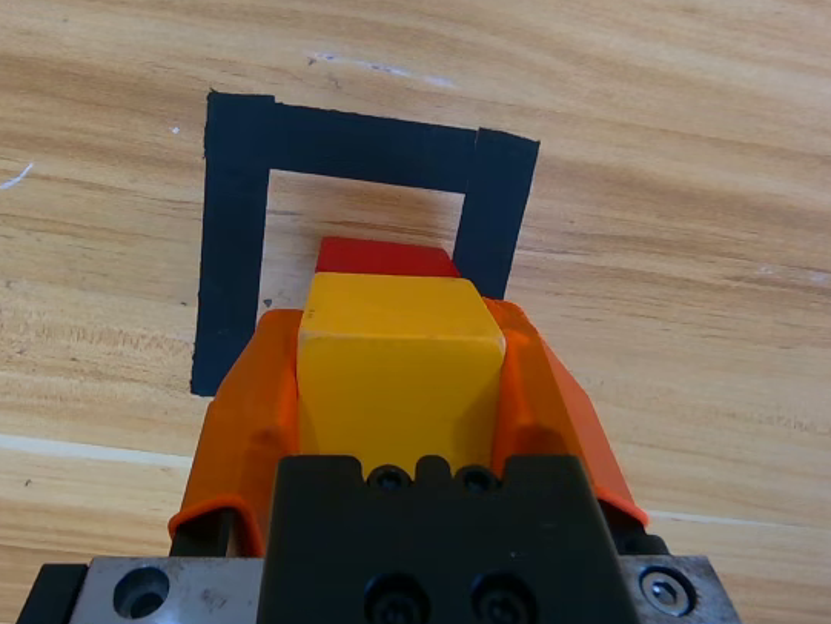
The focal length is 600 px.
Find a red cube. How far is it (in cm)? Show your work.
Location: (386, 257)
Edges: (320, 254), (449, 259)
Apparent size = √((449 − 320)² + (259 − 254)²) = 129 px
Physical size ≈ 3.9 cm
Distance from the camera = focal length × physical size / apparent size = 600 × 3.9 / 129 = 18.1 cm
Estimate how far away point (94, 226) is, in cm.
19.4
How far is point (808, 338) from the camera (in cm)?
21.0
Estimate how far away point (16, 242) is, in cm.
19.5
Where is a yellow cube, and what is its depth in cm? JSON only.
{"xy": [398, 361], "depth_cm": 11.2}
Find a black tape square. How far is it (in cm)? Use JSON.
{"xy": [231, 248], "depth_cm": 19.7}
